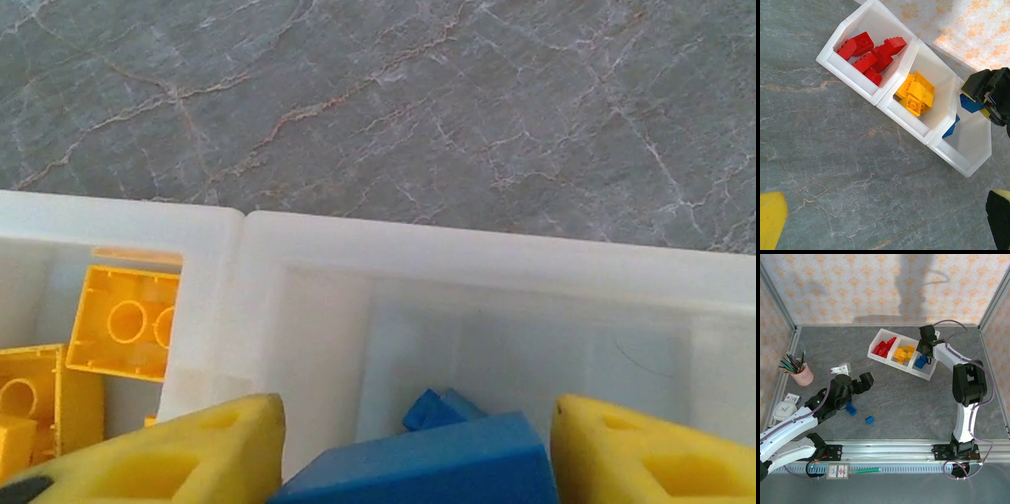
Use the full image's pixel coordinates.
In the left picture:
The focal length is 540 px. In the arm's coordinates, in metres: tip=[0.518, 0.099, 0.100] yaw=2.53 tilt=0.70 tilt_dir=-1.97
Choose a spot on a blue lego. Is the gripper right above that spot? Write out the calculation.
Blue lego: at (434, 499)
Spot straight below the gripper: (420, 420)
Gap right in the image: about 0.005 m
Gap up in the image: about -0.007 m
Image right, in the arm's axes = (cos(yaw), sin(yaw)) = (cos(2.53), sin(2.53)) = (-0.819, 0.574)
Image up, in the arm's axes = (-sin(yaw), cos(yaw)) = (-0.574, -0.819)
Move = gap right * image right + gap up * image up = 0.005 * (-0.819, 0.574) + (-0.007) * (-0.574, -0.819) = (0.000, 0.009) m
New position = tip + move = (0.518, 0.099) + (0.000, 0.009) = (0.518, 0.108) m
Distance to move = sqrt(0.000^2 + 0.009^2) = 0.009 m
Lined up (within 0.02 m)? 0.009 < 0.02, so yes
